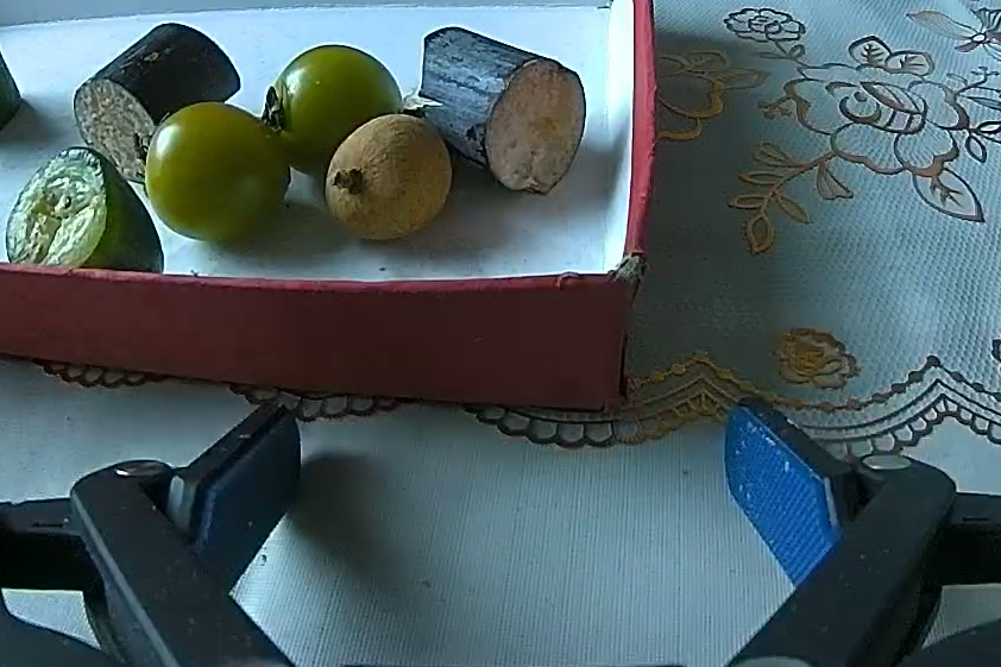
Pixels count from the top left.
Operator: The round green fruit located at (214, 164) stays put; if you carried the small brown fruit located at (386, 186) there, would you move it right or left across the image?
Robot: left
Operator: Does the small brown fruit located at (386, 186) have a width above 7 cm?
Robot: no
